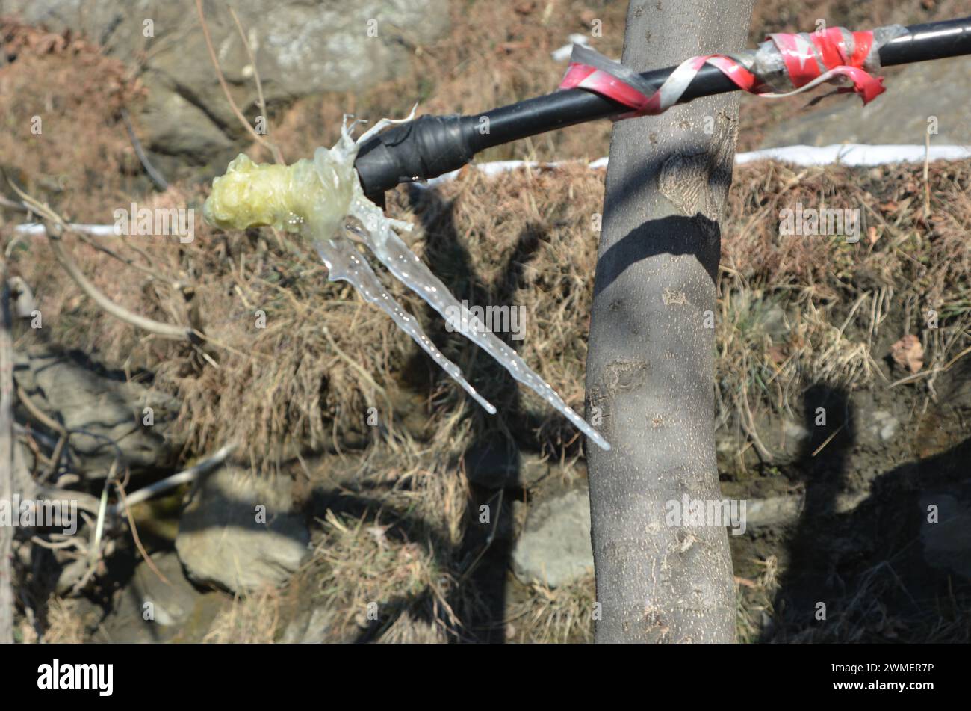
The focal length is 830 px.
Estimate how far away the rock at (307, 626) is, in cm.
427.0
